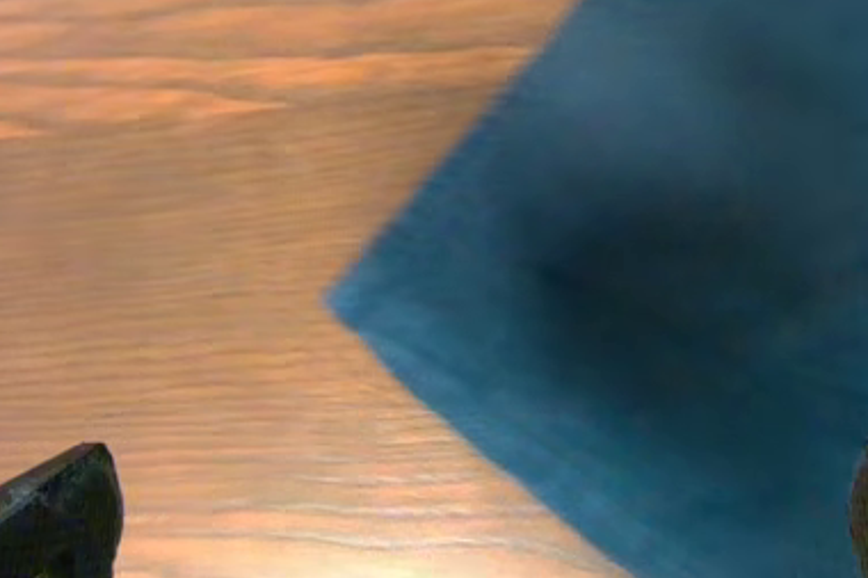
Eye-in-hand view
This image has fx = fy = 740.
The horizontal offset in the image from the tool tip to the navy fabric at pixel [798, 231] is 10.6cm to the right.
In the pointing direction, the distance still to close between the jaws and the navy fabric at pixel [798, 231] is 15.5cm.
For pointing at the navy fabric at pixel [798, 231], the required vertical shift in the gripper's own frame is down.
